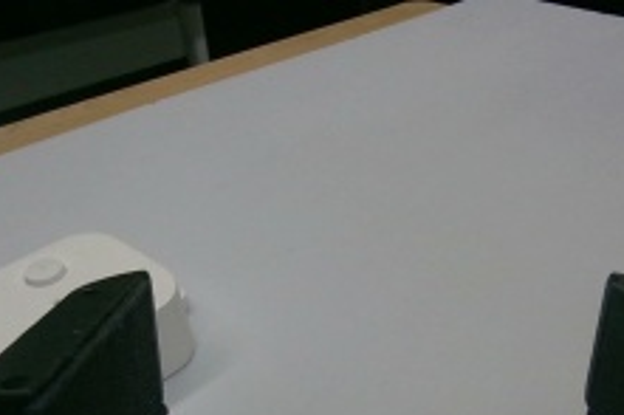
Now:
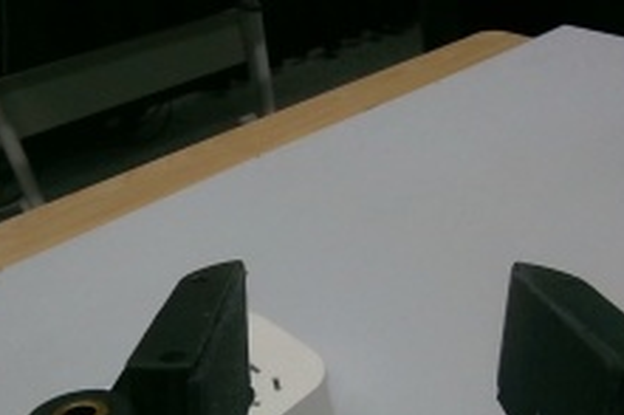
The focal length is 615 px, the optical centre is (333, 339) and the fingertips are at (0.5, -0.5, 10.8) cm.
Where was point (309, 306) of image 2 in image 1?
[183, 240]
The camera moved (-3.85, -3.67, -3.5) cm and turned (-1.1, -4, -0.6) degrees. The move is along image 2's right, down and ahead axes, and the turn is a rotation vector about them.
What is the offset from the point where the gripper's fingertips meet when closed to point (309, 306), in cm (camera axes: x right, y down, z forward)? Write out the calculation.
In image 1: (183, 240)
Lens distortion: small
Corrected for the turn = (183, 240) rotated by (1.1, 4, 0.6) degrees = (228, 228)
Parallax in x = 228 - 309 = -81 px
Pixels from centre = 228 - 333 = -105 px
Depth = (focal length · move right - pixels from centre · move ahead) / parallax = (615 · (-3.85) - (-105) · (-3.5)) / (-81) = (-2367.75 - 367.5) / (-81) = -2735.25 / (-81) = 33.8 cm
Right of the camera = (x - centre x) · depth / focal length = (309 - 333) · 33.8 / 615 = -1.3 cm
Down from the camera = (y - centre y) · depth / focal length = (306 - 339) · 33.8 / 615 = -1.8 cm
Offset = (right, down, depth) - fingertips = (-1.3, -1.8, 33.8) - (0.5, -0.5, 10.8) = (-1.8, -1.3, 23.0) cm
Would closing now pinch that exact spot? no
